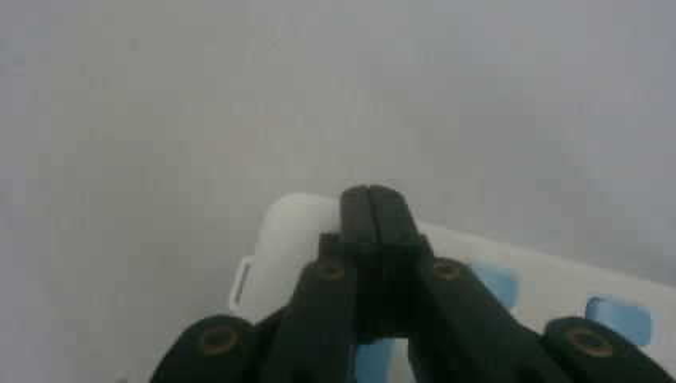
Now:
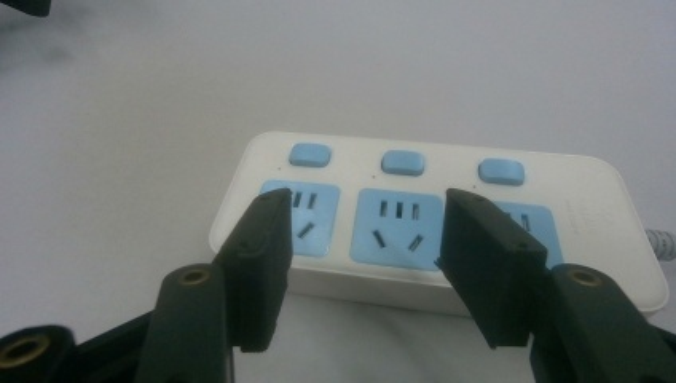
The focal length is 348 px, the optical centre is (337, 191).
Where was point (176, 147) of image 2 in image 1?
[160, 149]
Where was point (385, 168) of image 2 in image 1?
hidden
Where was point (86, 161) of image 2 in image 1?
[34, 159]
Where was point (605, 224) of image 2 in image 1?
out of view
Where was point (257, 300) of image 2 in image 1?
on the gripper
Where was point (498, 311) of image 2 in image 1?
on the gripper
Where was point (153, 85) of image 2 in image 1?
[118, 19]
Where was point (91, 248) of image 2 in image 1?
[61, 307]
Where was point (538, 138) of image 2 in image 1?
[651, 201]
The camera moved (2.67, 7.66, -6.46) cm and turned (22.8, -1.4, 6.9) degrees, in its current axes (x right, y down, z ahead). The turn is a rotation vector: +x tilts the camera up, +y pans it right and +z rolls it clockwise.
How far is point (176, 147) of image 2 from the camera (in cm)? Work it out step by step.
In image 1: (160, 149)
Lens distortion: small
Without the rotation = (160, 149) rotated by (-22.8, 1.4, -6.9) degrees = (168, 312)
Shift in y = 312 - 147 = 165 px
Pixels from centre = 312 - 191 = 121 px
Depth = (focal length * move down - pixels from centre * move ahead) / shift = (348 * 7.66 - 121 * (-6.46)) / 165 = (2665.68 - (-781.66)) / 165 = 3447.34 / 165 = 20.9 cm
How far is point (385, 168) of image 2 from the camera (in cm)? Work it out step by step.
In image 1: hidden, so can't triangulate
Estimated depth: about 15.1 cm
